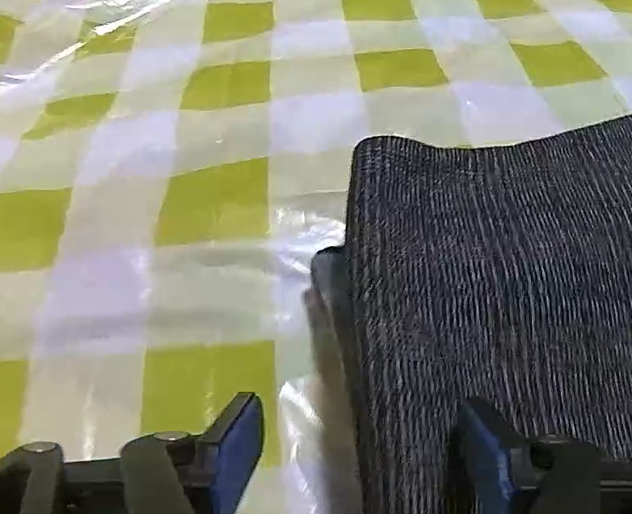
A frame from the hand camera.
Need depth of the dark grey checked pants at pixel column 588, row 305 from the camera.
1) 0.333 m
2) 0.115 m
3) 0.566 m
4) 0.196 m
4)
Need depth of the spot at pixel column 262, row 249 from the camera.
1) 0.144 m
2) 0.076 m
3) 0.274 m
3)
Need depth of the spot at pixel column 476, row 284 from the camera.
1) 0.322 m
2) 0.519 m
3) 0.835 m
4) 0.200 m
4)
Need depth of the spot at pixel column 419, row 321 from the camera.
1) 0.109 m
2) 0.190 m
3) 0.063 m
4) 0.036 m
2)
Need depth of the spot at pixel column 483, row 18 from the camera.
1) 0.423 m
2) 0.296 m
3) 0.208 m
1)
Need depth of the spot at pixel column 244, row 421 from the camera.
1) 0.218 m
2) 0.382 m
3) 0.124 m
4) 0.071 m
3)
